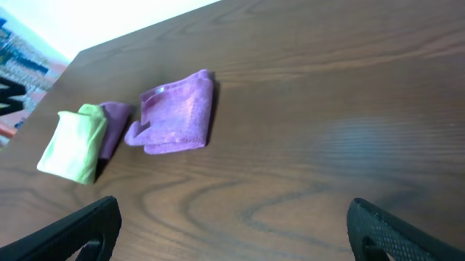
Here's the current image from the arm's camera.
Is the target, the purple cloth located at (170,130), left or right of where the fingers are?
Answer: For the purple cloth located at (170,130), it's left.
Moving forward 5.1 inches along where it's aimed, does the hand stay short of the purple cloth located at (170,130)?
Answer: yes
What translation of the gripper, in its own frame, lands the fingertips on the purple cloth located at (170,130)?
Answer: Go 3.9 inches left, 3.5 inches down and 10.7 inches forward.
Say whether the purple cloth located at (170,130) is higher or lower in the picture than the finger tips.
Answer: In the picture, the purple cloth located at (170,130) appears higher than the finger tips.
